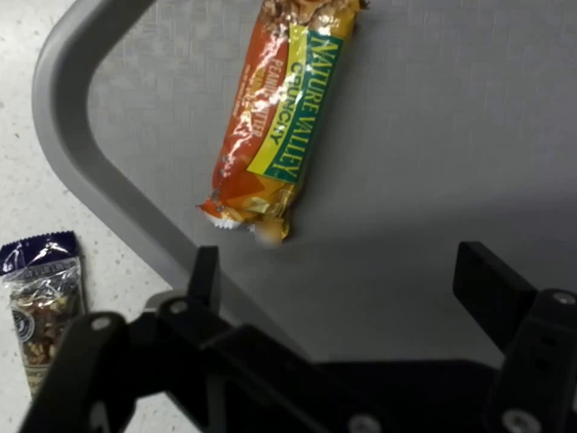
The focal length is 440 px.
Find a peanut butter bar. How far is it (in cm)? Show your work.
Location: (280, 114)
Endpoints: (236, 94), (317, 122)
Size in the image = sqrt((317 - 236)**2 + (122 - 94)**2) = 86 px
True size ~ 3.9 cm
Distance from the camera = focal length * true size / size in the image = 440 * 3.9 / 86 = 20.0 cm
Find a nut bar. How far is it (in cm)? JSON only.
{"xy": [43, 313], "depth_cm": 23.0}
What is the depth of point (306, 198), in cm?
22.9
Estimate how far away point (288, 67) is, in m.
0.193
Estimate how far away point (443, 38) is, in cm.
21.3
